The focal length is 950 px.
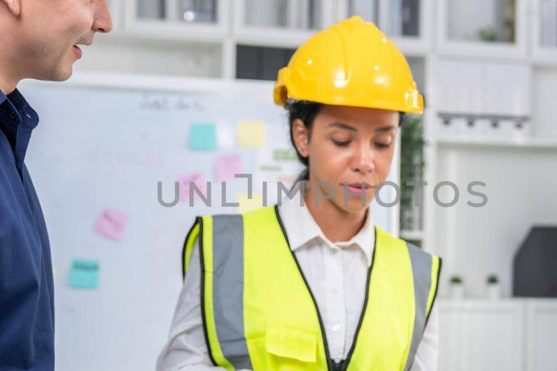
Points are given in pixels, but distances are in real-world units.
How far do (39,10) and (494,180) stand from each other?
406 cm

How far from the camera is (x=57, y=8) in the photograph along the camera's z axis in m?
1.09

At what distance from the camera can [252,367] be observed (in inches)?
64.0

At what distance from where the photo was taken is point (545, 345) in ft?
14.9

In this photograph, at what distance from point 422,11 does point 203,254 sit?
3.09 metres

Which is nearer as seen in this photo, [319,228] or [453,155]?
[319,228]

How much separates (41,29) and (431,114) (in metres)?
3.51

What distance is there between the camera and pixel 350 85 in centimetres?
166

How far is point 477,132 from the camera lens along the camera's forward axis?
182 inches

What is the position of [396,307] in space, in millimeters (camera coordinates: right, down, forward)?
(212, 219, 1689)

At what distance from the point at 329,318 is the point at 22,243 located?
2.41 feet

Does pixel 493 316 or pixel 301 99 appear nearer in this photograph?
pixel 301 99

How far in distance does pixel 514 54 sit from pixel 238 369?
3352mm

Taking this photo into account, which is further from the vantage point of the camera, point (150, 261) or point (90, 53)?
point (90, 53)

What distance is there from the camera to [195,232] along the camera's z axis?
1747 millimetres

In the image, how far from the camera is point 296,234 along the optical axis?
1706 millimetres

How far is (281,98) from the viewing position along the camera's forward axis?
183 cm

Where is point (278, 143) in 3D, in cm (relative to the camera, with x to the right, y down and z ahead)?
(0, -15, 345)

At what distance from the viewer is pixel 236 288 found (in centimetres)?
165

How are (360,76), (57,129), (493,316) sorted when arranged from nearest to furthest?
(360,76) → (57,129) → (493,316)

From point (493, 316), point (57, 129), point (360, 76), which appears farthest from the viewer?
point (493, 316)

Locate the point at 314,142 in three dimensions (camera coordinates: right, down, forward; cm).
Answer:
(7, -8, 173)

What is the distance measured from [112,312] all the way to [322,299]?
70.1 inches
